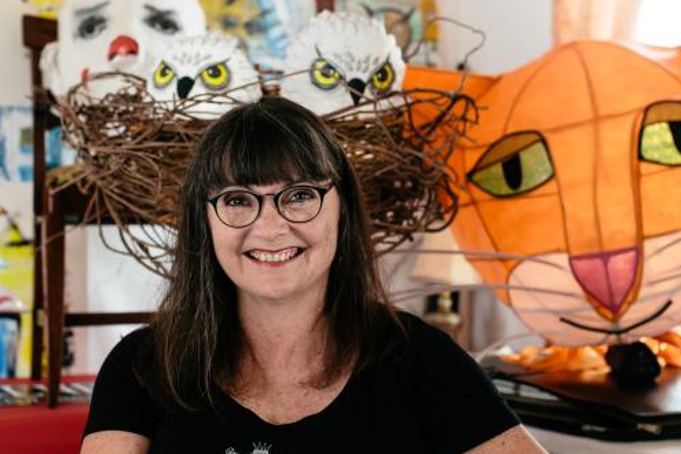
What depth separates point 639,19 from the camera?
69.6 inches

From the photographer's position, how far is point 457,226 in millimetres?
1313

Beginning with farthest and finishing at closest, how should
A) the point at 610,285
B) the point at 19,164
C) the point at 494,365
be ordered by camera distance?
the point at 19,164
the point at 494,365
the point at 610,285

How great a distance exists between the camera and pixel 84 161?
1.07 metres

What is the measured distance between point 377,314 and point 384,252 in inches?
6.1

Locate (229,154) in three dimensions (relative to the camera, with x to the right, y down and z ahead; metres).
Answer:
(-0.11, -0.07, 0.88)

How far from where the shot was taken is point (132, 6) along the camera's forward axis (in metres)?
1.26

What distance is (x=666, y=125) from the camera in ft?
3.64

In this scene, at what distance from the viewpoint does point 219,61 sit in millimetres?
1014

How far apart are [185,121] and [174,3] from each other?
1.13 ft

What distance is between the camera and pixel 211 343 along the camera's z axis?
926mm

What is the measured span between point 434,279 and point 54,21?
3.11 feet

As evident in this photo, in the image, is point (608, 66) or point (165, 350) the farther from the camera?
point (608, 66)

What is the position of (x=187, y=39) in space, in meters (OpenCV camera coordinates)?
(-0.17, -0.21, 1.03)

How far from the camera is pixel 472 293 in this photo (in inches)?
86.4

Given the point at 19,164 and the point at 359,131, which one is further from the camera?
the point at 19,164

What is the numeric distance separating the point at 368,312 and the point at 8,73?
1.09m

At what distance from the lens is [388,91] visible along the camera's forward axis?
1.06m

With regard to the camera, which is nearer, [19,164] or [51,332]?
[51,332]

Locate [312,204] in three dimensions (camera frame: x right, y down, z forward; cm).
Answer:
(-3, -2, 89)

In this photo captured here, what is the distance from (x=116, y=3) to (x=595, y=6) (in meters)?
0.95

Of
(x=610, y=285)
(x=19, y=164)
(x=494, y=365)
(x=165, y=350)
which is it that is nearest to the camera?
(x=165, y=350)

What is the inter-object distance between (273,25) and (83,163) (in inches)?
39.6
